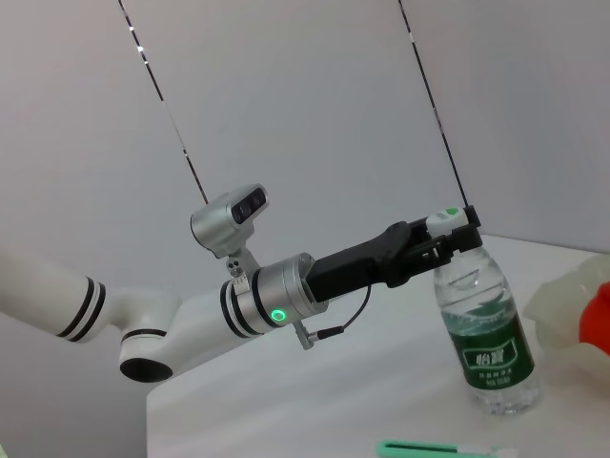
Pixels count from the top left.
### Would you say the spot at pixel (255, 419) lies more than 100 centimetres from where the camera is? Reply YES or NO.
NO

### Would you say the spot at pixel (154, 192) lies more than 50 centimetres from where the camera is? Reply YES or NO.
YES

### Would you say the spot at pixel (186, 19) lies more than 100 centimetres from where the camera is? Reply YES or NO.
NO

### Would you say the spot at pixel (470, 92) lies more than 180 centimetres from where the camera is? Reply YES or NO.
NO

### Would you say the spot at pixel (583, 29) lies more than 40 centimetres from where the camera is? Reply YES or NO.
YES

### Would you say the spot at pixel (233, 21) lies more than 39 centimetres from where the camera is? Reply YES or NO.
YES

